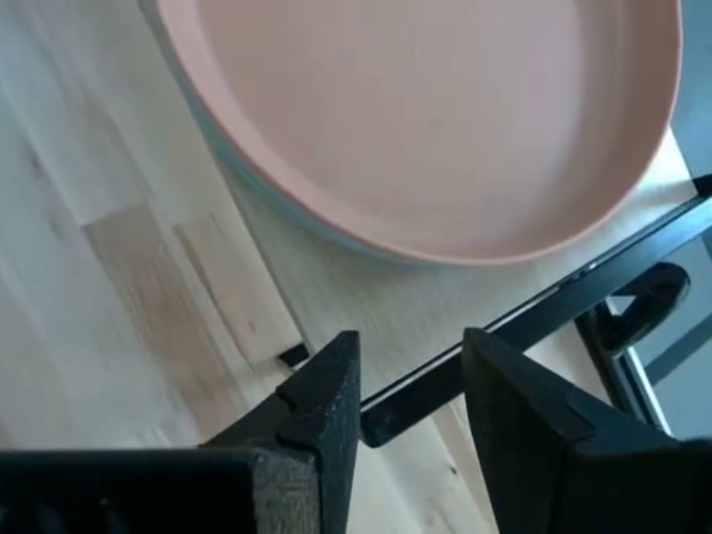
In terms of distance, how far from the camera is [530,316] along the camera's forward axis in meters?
0.157

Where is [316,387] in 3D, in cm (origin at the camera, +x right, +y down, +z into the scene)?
(-0.6, 1.9, 7.5)

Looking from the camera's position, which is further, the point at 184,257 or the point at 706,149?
the point at 706,149

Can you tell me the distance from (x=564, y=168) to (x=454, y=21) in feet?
0.226

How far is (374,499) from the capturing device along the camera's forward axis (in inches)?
12.47

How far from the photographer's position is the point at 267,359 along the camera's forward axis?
302 millimetres

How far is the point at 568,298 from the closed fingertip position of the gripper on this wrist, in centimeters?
7.7

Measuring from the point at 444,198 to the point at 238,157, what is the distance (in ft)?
0.237

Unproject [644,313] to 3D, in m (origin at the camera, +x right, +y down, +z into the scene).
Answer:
(0.222, 0.036, 0.363)

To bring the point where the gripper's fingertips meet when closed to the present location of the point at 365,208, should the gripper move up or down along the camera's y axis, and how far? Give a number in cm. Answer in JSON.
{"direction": "up", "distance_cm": 3.8}

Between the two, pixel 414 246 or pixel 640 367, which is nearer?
pixel 414 246

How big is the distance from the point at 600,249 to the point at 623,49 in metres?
0.080

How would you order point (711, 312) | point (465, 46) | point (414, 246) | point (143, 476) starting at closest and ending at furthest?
point (143, 476) < point (414, 246) < point (465, 46) < point (711, 312)

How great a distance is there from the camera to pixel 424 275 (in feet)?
0.578

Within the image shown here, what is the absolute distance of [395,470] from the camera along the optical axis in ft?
1.059

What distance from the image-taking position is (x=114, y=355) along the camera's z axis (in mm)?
275

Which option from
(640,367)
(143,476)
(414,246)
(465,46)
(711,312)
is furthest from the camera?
(711,312)

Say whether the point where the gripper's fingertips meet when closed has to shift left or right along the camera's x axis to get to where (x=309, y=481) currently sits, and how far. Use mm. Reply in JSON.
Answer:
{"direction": "left", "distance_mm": 19}

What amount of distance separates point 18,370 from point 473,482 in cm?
29.5

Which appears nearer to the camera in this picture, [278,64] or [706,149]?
[278,64]

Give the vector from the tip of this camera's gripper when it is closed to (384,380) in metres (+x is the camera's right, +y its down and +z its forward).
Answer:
(-0.003, 0.021, 0.060)

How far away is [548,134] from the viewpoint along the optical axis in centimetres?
18.2

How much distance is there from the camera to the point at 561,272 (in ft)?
0.639

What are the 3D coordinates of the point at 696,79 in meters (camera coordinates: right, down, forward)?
(1.211, -0.668, 1.663)

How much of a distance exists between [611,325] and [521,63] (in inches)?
10.09

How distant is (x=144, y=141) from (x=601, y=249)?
10.05 inches

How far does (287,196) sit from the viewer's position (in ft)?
0.430
